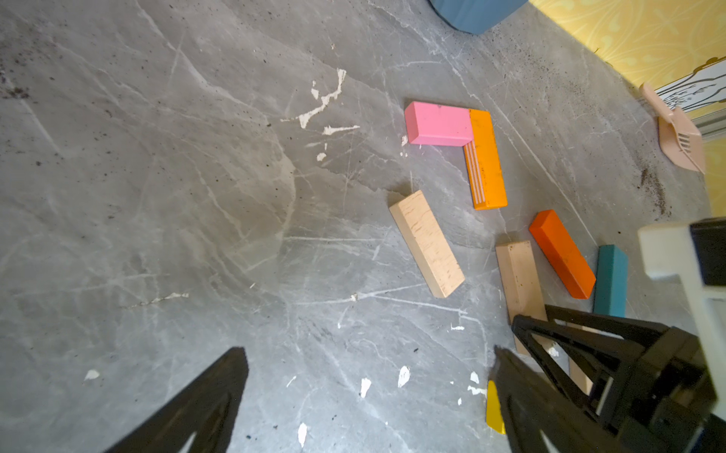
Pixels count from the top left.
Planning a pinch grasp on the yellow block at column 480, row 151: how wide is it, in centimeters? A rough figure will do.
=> The yellow block at column 480, row 151 has a width of 3 cm.
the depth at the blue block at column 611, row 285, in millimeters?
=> In this image, the depth of the blue block at column 611, row 285 is roughly 276 mm.
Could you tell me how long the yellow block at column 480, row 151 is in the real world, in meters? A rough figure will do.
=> At its longest, the yellow block at column 480, row 151 measures roughly 0.09 m.
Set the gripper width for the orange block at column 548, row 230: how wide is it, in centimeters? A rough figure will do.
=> Width-wise, the orange block at column 548, row 230 comes in at 3 cm.
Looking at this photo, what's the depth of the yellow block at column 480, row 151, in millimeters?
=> The yellow block at column 480, row 151 appears at a camera distance of 228 mm.
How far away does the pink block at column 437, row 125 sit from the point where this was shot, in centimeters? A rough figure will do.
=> The estimated depth of the pink block at column 437, row 125 from the camera is 21 cm.
